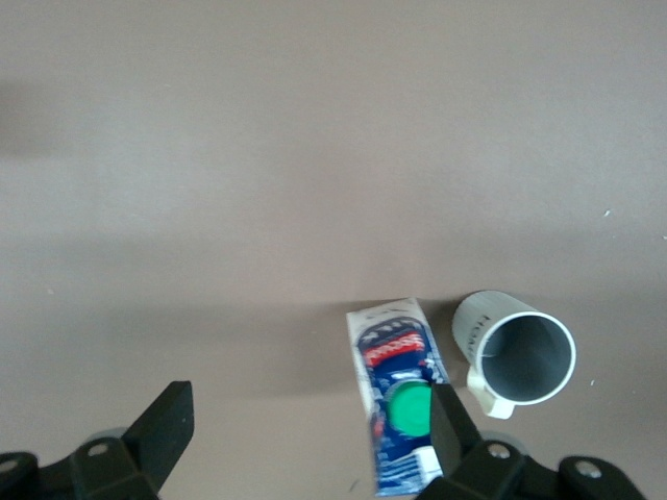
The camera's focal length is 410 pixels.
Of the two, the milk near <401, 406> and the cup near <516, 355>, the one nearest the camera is the milk.
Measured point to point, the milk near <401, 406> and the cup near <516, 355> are 0.22 m apart.
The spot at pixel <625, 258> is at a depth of 0.42 m.
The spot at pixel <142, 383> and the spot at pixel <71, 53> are 0.36 m apart.
